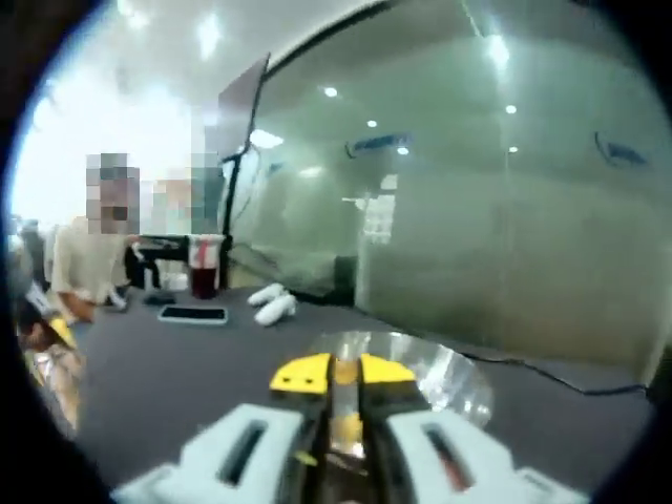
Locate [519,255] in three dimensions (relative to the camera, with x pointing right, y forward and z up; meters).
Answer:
(0.390, 0.384, -0.003)

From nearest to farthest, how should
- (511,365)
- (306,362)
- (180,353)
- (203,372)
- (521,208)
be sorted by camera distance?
(306,362) → (203,372) → (180,353) → (511,365) → (521,208)

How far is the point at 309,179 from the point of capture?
2.818 ft

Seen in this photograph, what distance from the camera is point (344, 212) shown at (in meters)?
0.736

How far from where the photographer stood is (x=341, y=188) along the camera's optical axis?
74.2 centimetres

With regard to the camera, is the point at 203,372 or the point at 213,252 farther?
the point at 213,252

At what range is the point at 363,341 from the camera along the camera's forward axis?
0.825 ft

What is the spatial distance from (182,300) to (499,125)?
941mm

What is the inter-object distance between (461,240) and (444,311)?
0.596 ft

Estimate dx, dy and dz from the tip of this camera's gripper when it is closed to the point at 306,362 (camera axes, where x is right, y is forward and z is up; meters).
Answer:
(-0.030, -0.032, 0.004)

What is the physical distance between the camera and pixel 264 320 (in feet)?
1.437

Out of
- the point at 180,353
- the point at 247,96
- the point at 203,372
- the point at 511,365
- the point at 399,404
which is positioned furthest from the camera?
the point at 247,96

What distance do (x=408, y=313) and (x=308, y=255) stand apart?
45.2 centimetres

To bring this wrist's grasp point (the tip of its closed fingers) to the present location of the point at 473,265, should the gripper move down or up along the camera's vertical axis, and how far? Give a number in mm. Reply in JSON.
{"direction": "up", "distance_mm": 30}

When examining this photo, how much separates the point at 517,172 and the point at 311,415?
57.6 cm

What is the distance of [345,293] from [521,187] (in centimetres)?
61.8

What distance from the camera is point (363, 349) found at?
0.795 ft

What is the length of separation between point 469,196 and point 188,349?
0.665m

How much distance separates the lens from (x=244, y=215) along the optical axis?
1275 millimetres

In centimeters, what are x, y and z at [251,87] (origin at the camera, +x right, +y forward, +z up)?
(-29.2, 49.5, 51.9)

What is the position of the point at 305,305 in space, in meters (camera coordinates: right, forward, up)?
(-0.116, 0.619, -0.146)

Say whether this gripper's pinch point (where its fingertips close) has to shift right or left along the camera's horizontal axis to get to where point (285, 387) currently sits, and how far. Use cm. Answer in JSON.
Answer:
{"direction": "left", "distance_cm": 3.4}

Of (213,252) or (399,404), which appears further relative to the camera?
(213,252)

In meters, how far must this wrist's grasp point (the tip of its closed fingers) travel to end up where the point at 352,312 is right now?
0.484

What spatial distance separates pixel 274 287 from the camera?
1.968 feet

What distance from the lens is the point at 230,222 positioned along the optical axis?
0.802 m

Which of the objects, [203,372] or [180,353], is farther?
[180,353]
